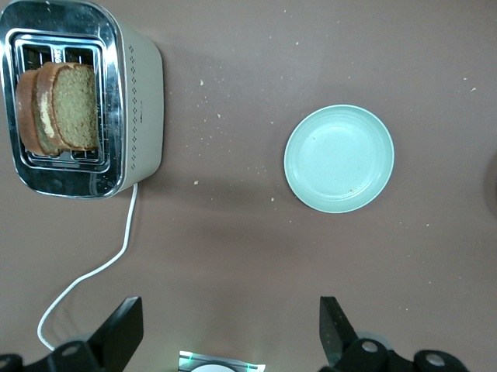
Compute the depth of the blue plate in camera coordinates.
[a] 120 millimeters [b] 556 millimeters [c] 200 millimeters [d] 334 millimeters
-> b
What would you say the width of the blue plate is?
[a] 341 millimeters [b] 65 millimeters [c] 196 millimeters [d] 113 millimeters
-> c
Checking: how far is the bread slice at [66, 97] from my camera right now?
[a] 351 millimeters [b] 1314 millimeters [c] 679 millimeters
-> a
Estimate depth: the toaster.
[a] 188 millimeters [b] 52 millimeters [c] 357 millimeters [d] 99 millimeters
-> c
